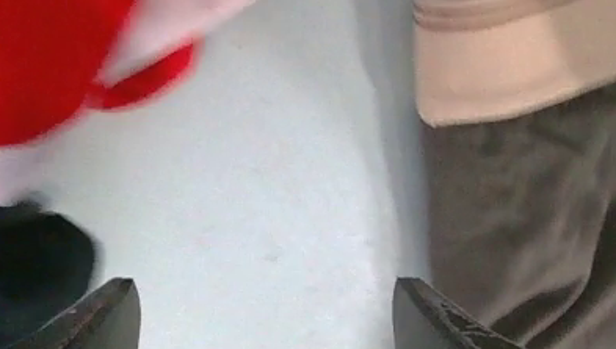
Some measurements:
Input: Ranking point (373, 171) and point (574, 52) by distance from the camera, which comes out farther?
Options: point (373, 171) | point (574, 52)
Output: point (373, 171)
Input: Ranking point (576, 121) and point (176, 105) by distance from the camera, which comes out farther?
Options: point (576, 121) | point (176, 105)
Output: point (576, 121)
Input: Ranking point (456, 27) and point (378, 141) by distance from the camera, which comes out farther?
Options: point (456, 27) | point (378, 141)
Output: point (378, 141)
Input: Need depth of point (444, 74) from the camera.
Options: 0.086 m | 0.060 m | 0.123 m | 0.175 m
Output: 0.175 m
